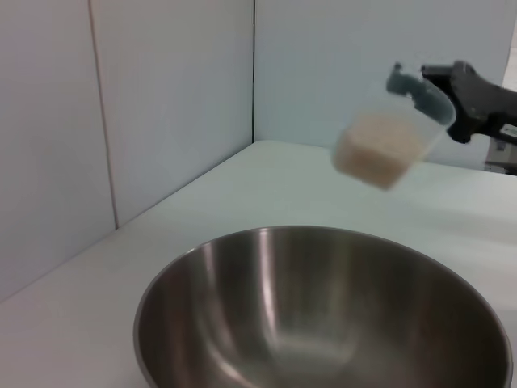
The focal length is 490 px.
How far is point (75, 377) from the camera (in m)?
0.372
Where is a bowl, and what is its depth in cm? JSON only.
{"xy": [284, 306], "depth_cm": 40.4}
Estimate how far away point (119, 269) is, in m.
0.505
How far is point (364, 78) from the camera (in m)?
0.797
